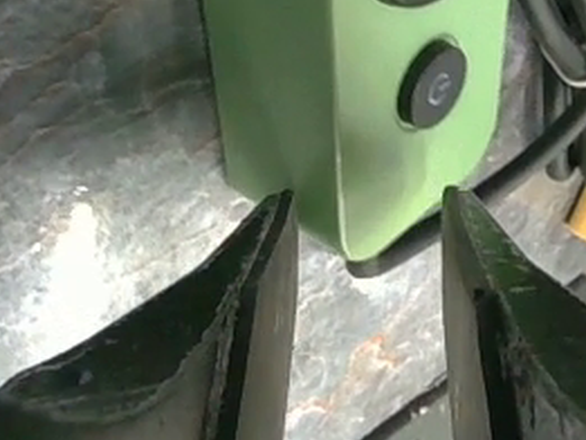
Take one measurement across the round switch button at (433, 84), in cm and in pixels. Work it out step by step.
Actual size ≈ 1.4 cm
Edge pixels: (408, 122), (457, 49)
Apparent size = √((457 − 408)² + (122 − 49)²) = 88 px
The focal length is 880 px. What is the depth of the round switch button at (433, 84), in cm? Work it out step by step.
Distance from the camera = focal length × actual size / apparent size = 880 × 1.4 / 88 = 14.0 cm
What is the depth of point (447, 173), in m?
0.166
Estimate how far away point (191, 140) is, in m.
0.151
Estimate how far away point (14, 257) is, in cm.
13.2
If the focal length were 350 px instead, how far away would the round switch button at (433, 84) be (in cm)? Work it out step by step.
Distance from the camera = focal length × actual size / apparent size = 350 × 1.4 / 88 = 5.6 cm
